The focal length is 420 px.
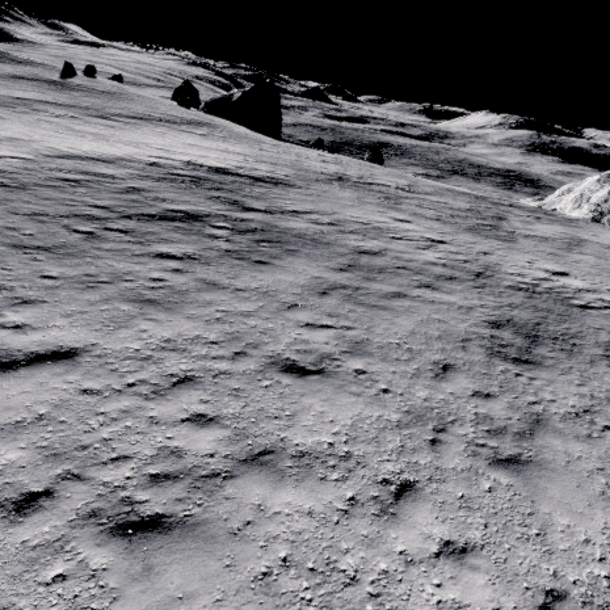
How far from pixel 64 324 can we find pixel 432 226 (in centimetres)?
1826

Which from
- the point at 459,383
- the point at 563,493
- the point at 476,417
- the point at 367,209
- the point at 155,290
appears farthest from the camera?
the point at 367,209

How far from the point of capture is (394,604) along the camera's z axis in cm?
466

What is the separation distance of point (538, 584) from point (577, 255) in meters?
21.5

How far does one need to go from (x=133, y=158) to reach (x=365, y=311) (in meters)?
17.6

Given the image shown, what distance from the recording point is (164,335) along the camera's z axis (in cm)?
881

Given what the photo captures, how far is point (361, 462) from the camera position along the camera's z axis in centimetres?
652

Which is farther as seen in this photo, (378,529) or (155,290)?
(155,290)

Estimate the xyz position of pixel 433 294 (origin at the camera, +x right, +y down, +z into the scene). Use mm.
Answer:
(4245, -344, 13531)

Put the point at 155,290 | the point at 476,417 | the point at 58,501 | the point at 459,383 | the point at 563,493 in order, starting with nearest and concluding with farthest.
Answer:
the point at 58,501 → the point at 563,493 → the point at 476,417 → the point at 459,383 → the point at 155,290

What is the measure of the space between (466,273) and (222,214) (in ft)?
32.5

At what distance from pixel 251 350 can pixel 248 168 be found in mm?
20155

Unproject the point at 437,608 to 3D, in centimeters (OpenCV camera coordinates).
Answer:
(152, 346, 469)

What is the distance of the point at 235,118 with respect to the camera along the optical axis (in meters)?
55.2

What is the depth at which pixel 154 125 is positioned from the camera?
34837 mm

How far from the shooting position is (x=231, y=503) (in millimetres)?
5524

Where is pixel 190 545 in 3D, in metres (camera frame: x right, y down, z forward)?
(-1.31, 2.79, 4.94)

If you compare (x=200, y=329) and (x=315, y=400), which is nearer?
(x=315, y=400)

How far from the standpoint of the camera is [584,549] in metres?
5.70

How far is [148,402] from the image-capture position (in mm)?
6968

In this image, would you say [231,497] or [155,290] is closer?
[231,497]

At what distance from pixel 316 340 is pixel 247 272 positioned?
3804 millimetres

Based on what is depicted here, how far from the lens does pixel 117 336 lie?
8.49 meters
